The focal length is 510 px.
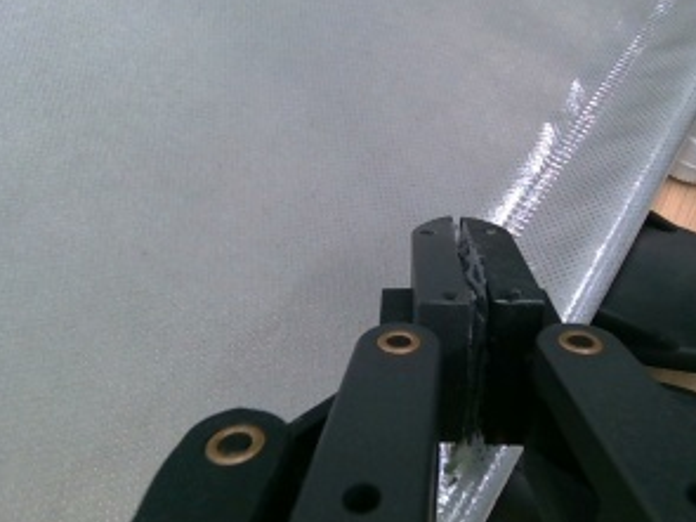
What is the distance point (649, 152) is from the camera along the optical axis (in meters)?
0.122

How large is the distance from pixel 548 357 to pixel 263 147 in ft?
0.387

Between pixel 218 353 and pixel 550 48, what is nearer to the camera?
pixel 218 353

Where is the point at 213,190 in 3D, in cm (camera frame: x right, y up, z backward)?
(-3.9, 2.1, -15.7)

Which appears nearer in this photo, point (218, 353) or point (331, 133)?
point (218, 353)

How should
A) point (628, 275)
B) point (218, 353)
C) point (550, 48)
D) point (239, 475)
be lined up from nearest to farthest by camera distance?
point (239, 475)
point (218, 353)
point (550, 48)
point (628, 275)

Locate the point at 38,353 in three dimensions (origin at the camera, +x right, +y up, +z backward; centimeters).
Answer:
(-7.9, -2.4, -14.1)

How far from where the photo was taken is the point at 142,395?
13.5 centimetres

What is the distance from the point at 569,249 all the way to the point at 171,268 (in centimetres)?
10.6

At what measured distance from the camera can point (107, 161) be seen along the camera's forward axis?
16.1 centimetres

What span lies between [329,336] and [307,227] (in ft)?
0.120

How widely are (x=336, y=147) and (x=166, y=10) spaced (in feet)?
0.259

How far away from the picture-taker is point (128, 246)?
151 millimetres

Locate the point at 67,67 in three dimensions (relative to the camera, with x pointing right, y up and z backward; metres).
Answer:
(-0.089, 0.062, -0.173)

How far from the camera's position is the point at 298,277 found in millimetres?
145

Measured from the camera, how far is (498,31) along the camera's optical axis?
0.541ft

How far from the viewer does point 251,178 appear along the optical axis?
0.516ft

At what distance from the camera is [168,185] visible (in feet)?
0.518

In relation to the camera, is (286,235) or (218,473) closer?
(218,473)

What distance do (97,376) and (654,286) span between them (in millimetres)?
273

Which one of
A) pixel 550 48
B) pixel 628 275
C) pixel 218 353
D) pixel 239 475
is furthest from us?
pixel 628 275

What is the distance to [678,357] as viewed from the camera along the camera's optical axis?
254 millimetres

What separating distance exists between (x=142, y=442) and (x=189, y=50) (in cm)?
12.3
